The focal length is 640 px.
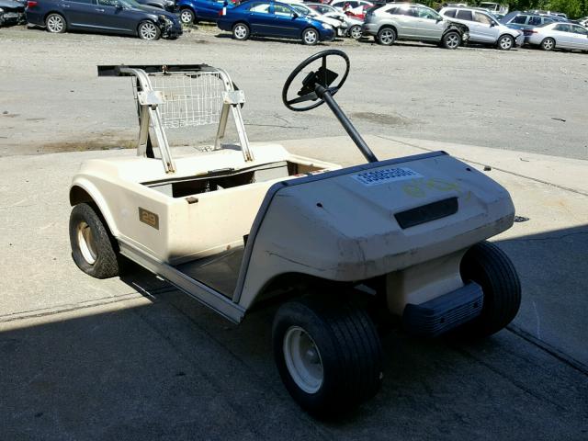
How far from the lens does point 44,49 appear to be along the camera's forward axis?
15.7m

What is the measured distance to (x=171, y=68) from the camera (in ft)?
13.6

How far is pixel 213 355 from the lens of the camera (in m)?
3.35

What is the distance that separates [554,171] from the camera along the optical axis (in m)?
7.31

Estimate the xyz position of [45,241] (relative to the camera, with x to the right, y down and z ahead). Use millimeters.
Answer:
(-1870, 156, 4801)

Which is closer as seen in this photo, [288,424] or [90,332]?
[288,424]

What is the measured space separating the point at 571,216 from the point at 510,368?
9.50ft

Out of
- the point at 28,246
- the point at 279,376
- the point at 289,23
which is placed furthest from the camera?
the point at 289,23

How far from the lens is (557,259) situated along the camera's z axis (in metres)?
4.71

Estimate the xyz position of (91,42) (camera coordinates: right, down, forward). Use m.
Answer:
(-5.49, -4.82, 17.28)

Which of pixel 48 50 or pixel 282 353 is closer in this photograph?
pixel 282 353

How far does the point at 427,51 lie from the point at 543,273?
60.1 feet

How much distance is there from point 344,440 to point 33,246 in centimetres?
300

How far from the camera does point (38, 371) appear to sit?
3145mm

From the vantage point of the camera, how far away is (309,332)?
269cm

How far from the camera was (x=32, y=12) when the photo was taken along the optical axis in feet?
61.1

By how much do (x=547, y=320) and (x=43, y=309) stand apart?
2992 mm

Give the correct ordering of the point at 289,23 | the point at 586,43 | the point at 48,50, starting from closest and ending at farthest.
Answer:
the point at 48,50 < the point at 289,23 < the point at 586,43

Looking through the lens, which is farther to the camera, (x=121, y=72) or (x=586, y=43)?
(x=586, y=43)

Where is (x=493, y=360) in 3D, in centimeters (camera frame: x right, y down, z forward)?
(106, 74, 337)

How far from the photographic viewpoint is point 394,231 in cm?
263

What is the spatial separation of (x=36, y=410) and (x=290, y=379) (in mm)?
1146

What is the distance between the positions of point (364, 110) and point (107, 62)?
6439mm
